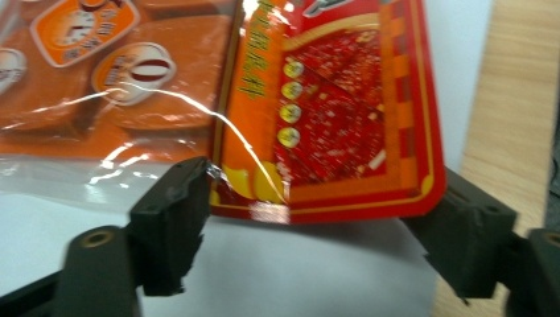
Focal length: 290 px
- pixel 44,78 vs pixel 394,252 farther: pixel 44,78
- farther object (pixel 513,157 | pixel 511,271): pixel 513,157
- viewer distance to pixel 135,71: 0.131 m
